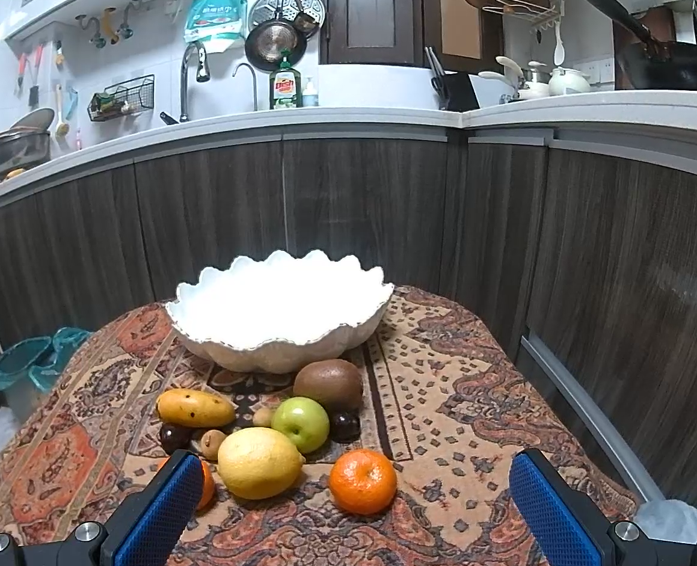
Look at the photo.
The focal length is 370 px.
range to pixel (267, 142): 83.8 cm
camera-to-pixel (313, 35) distance: 121.7 cm
pixel (315, 532) camera range: 20.8 cm
farthest of pixel (524, 556) and pixel (503, 450): Pixel (503, 450)
pixel (388, 384)/pixel (211, 183) farther from lens: Pixel (211, 183)
